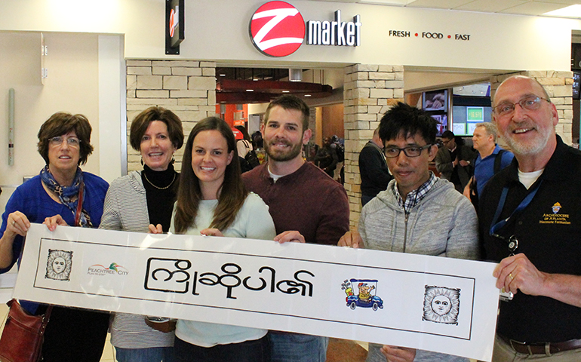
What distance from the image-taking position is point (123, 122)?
5.65 meters

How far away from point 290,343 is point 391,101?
491cm

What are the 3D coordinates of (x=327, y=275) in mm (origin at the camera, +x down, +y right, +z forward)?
(381, 147, 1925)

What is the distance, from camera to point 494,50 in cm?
695

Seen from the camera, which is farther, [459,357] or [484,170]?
[484,170]

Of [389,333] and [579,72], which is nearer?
[389,333]

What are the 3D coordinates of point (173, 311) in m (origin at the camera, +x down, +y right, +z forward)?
(0.56, -0.50, 2.04)

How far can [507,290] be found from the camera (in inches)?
65.2

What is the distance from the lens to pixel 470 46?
6848 mm

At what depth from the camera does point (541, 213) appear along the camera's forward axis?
1742 mm

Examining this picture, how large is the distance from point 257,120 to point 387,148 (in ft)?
53.7

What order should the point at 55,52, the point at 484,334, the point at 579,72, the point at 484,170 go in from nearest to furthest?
the point at 484,334
the point at 484,170
the point at 55,52
the point at 579,72

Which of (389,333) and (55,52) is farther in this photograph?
(55,52)

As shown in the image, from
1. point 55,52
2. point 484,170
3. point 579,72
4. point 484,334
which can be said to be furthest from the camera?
point 579,72

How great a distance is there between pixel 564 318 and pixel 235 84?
1102 cm

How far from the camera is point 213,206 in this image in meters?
2.09

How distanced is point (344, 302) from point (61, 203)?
1460mm

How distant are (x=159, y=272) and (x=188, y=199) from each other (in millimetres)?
343

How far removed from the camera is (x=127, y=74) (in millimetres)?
5613

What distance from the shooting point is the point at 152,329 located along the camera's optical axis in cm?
213

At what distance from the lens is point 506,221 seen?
5.91ft

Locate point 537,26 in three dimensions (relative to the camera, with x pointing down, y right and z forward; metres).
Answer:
(-2.27, 3.64, 7.04)

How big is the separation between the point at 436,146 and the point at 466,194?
11.1 ft
